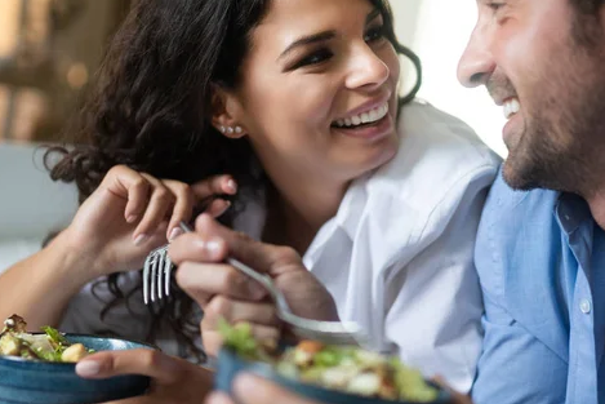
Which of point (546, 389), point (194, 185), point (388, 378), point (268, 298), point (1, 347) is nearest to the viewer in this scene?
point (388, 378)

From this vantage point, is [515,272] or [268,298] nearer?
[268,298]

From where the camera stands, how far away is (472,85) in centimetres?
125

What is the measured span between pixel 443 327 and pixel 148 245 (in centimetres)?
48

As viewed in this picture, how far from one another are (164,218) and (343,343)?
720 millimetres

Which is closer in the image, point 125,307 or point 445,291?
point 445,291

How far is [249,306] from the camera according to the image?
2.40 feet

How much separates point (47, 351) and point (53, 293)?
49 centimetres

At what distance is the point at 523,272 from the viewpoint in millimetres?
1232

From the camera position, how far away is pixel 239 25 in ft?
4.87

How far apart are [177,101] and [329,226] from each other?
36cm

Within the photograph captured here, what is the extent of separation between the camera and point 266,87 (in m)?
1.47

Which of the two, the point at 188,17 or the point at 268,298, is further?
the point at 188,17

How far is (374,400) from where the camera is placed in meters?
0.59

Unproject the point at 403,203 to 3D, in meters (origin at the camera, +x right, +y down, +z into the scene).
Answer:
(0.15, 0.00, 1.35)

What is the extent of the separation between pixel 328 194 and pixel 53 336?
59cm

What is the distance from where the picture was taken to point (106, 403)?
3.14 ft

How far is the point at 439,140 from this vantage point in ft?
4.68

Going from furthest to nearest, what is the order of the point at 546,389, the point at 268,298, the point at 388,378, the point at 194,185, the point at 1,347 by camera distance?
the point at 194,185, the point at 546,389, the point at 1,347, the point at 268,298, the point at 388,378

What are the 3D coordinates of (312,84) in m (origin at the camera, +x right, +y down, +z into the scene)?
(0.02, -0.18, 1.40)

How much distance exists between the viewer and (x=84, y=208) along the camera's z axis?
4.90ft

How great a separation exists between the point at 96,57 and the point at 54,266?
2568 mm

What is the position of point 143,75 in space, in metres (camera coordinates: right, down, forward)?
(-0.28, -0.23, 1.61)
